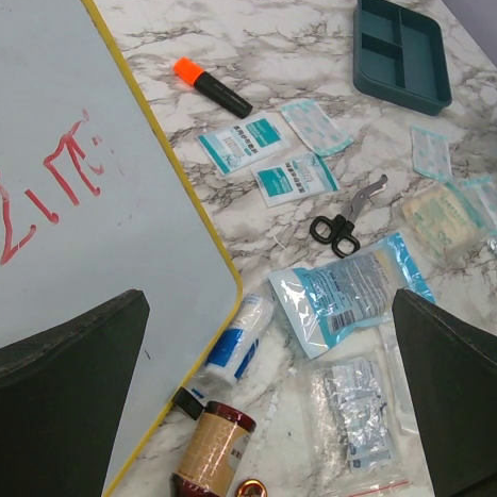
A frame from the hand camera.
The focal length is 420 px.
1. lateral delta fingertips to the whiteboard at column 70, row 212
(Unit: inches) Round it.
Compared with the fingertips, the whiteboard at column 70, row 212 sits off to the side by 5 in to the left.
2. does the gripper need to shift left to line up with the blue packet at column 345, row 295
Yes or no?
No.
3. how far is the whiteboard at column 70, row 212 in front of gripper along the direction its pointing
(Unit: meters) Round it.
In the pointing direction, the distance still to close between the jaws and the whiteboard at column 70, row 212 is 0.08 m.
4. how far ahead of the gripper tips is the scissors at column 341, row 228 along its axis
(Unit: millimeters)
The along-axis distance from the fingertips to the scissors at column 341, row 228 works out to 244 mm.
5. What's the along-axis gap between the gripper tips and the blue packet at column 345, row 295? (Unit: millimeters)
Looking down the gripper's axis, the fingertips are behind the blue packet at column 345, row 295 by 154 mm.
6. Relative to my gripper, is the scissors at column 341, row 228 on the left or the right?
With the gripper as reference, the scissors at column 341, row 228 sits to the right.
